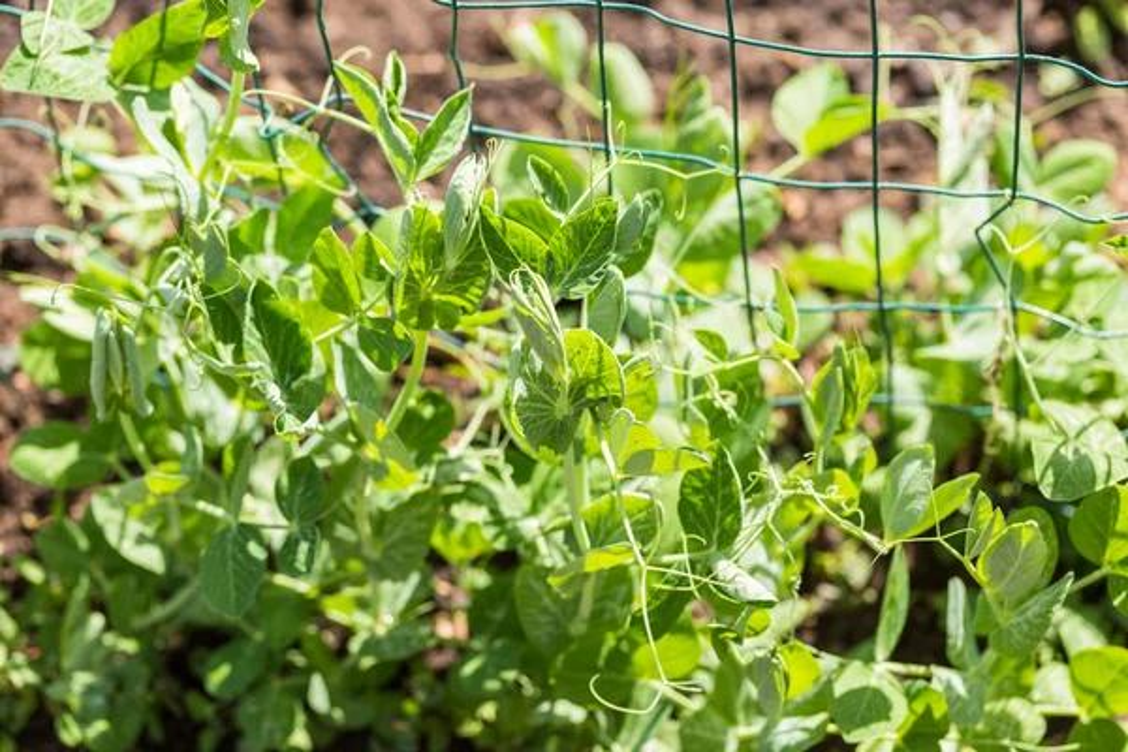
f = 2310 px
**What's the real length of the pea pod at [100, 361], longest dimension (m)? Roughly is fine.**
0.05 meters.

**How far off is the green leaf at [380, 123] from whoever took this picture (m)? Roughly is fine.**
1.07 meters.

